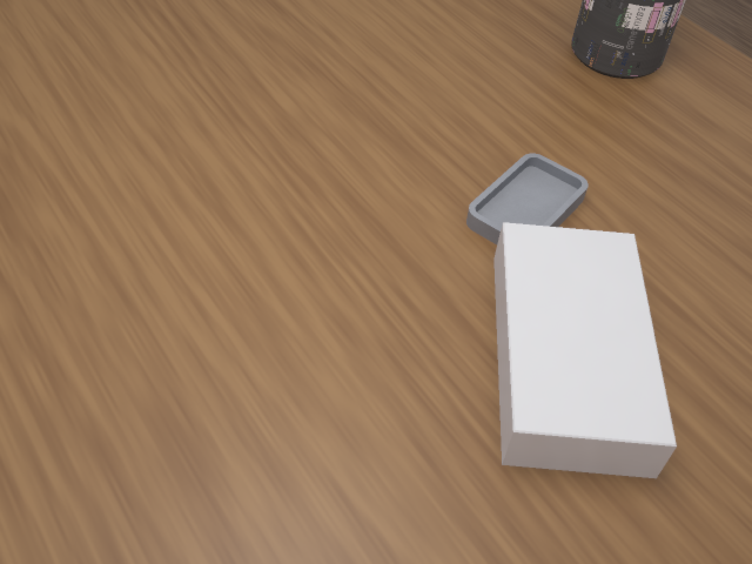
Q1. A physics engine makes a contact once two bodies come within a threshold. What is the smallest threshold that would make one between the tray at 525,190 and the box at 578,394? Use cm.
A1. 0.5

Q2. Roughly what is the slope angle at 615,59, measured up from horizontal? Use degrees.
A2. 90

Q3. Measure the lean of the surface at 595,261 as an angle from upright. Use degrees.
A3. 90

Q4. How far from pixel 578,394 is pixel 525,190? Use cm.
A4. 18.2

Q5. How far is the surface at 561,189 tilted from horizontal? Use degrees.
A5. 0

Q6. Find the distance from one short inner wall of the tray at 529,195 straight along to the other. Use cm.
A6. 7.3

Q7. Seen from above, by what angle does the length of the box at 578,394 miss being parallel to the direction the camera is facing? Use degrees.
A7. 0

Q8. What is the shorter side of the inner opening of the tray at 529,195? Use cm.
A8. 4.1

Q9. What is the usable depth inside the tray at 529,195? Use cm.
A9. 0.8

